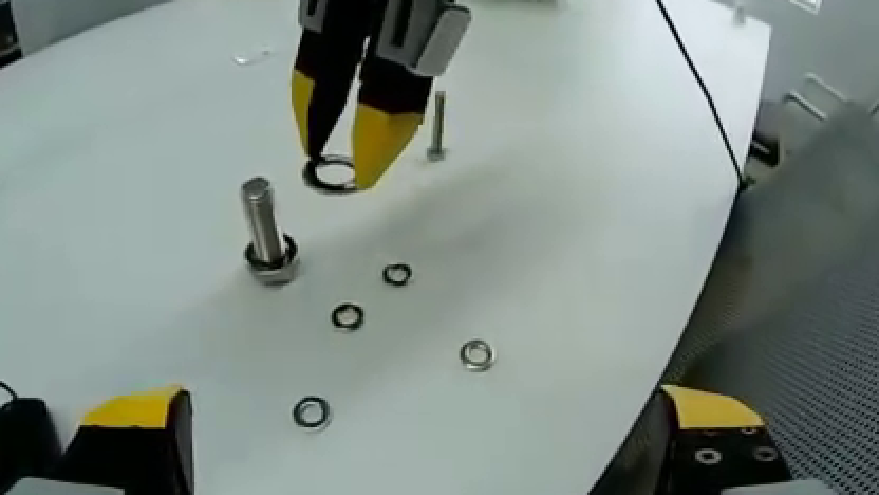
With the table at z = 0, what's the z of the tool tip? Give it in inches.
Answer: approx. 3.9 inches
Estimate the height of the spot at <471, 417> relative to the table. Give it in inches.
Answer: approx. 0.0 inches
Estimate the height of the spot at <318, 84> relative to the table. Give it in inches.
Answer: approx. 4.8 inches
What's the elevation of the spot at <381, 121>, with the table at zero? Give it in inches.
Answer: approx. 4.8 inches
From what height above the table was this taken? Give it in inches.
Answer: approx. 8.5 inches
